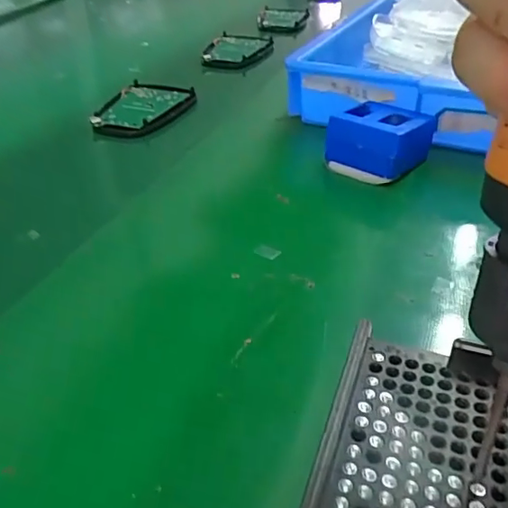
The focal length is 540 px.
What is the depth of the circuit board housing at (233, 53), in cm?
56.4
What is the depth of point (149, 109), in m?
0.430
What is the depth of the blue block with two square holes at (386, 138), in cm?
34.4
